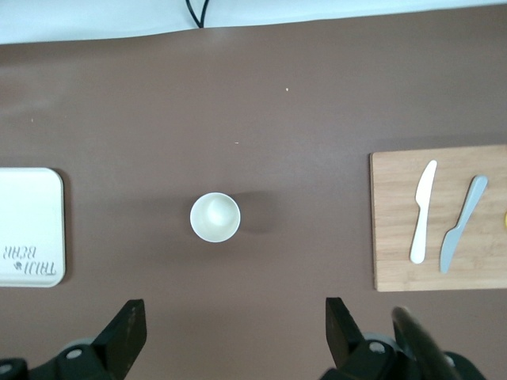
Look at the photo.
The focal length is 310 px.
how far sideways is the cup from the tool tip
5.6 cm left or so.
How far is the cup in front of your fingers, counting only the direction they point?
38.3 cm more.
